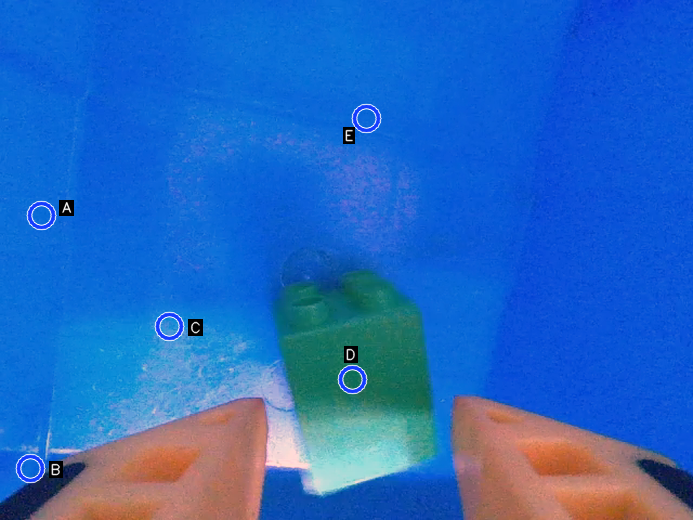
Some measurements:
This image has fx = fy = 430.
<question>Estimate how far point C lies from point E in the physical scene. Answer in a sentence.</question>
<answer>The distance of point E from point C is about 3.1 inches.</answer>
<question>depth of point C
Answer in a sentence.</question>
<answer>The depth of point C is 4.5 inches.</answer>
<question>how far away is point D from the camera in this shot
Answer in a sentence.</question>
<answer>The scene depth at point D is 3.6 inches.</answer>
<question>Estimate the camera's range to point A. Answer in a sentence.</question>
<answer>In this image, the depth of point A is roughly 3.8 inches.</answer>
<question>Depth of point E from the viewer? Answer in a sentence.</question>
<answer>Seen from the camera, point E lies at a depth of 4.6 inches.</answer>
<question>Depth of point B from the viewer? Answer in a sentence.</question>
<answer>From the lens, point B is about 4.3 inches away.</answer>
